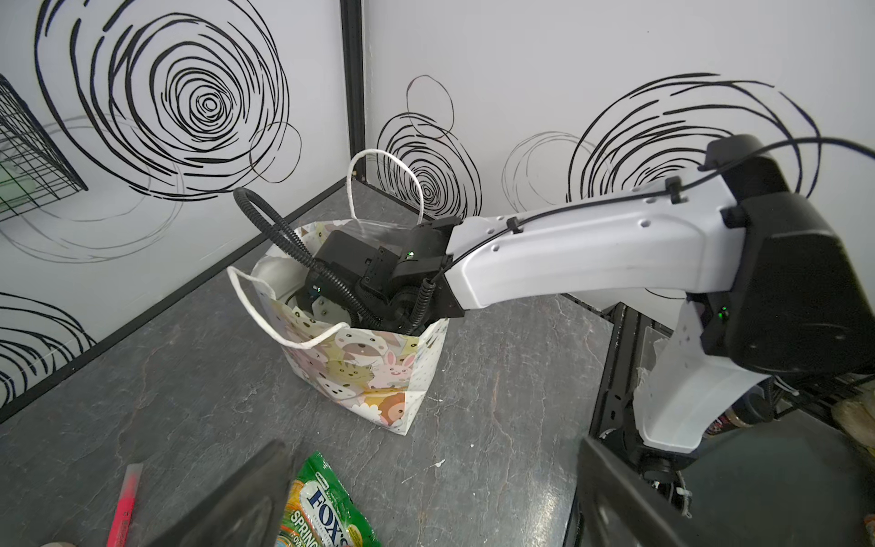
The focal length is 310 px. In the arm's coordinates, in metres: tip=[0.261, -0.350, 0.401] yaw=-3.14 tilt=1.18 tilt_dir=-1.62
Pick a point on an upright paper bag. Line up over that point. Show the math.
Upright paper bag: at (370, 370)
Going straight down, the gripper lands at: (391, 529)
Gap right in the image ≈ -0.040 m
Gap up in the image ≈ 0.115 m
Image right, in the arm's axes = (cos(yaw), sin(yaw)) = (cos(-3.14), sin(-3.14)) = (-1.000, -0.002)
Image up, in the arm's axes = (-sin(yaw), cos(yaw)) = (0.002, -1.000)
Move = gap right × image right + gap up × image up = -0.040 × (-1.000, -0.002) + 0.115 × (0.002, -1.000) = (0.040, -0.115) m
New position = tip + move = (0.261, -0.350) + (0.040, -0.115) = (0.301, -0.465) m
Distance to move = √(0.040² + (-0.115)²) = 0.122 m
Lined up already (within 0.02 m)? 0.122 ≥ 0.02, so no
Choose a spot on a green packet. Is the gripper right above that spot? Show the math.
Green packet: at (326, 502)
Going straight down, the gripper lands at: (391, 529)
Gap right in the image ≈ -0.082 m
Gap up in the image ≈ 0.022 m
Image right, in the arm's axes = (cos(yaw), sin(yaw)) = (cos(-3.14), sin(-3.14)) = (-1.000, -0.002)
Image up, in the arm's axes = (-sin(yaw), cos(yaw)) = (0.002, -1.000)
Move = gap right × image right + gap up × image up = -0.082 × (-1.000, -0.002) + 0.022 × (0.002, -1.000) = (0.082, -0.022) m
New position = tip + move = (0.261, -0.350) + (0.082, -0.022) = (0.343, -0.372) m
Distance to move = √(0.082² + (-0.022)²) = 0.085 m
Lined up (within 0.02 m)? 0.085 ≥ 0.02, so no
